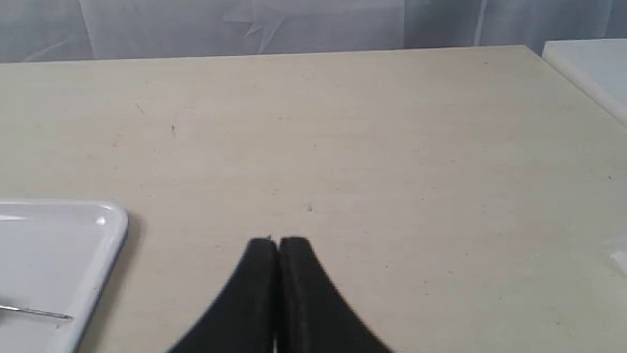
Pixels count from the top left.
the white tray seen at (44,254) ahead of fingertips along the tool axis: 22.7 cm
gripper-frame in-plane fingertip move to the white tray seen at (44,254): 16.6 cm left; 14.2 cm down
